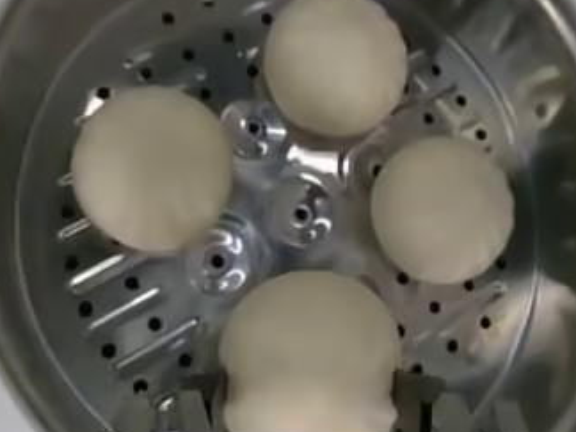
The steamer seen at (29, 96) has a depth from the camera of 27.1 centimeters.
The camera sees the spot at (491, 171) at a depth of 29.7 centimeters.
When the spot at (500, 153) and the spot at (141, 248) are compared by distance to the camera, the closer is the spot at (141, 248).
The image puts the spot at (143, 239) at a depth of 27.1 centimeters.
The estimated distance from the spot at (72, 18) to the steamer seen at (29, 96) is 4.2 centimeters.
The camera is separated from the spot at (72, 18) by 28.0 centimeters.
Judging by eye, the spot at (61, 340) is 26.5 centimeters from the camera.
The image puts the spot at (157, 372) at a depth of 27.8 centimeters.
